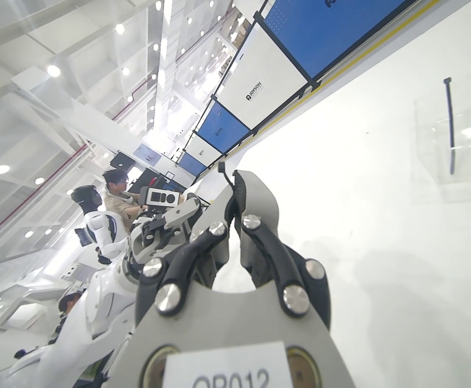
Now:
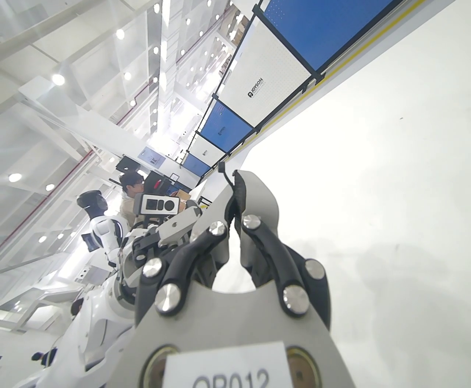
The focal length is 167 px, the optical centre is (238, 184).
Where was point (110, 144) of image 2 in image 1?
[104, 139]
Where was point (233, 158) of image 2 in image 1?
[229, 158]
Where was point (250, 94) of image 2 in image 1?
[248, 97]
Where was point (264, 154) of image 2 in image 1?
[259, 156]
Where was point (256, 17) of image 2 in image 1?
[257, 23]
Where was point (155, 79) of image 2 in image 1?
[154, 76]
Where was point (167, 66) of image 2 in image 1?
[167, 64]
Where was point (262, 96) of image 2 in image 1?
[259, 99]
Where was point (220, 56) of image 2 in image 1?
[220, 56]
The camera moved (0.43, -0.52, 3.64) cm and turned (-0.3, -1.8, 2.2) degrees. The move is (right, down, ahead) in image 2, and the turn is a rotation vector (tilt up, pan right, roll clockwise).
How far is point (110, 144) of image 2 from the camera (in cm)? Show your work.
Match in image 1: (104, 139)
Lens distortion: small
Corrected for the turn = (104, 139) rotated by (0.3, 1.8, -2.2) degrees = (111, 144)
Shift in x = 111 − 110 = 1 px, too small to triangulate
Estimated depth ≈ 442.6 cm
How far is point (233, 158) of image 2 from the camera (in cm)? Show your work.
Match in image 1: (229, 158)
Lens distortion: small
Corrected for the turn = (229, 158) rotated by (0.3, 1.8, -2.2) degrees = (233, 157)
Shift in y = 157 − 158 = -1 px, too small to triangulate
Estimated depth ≈ 386.4 cm
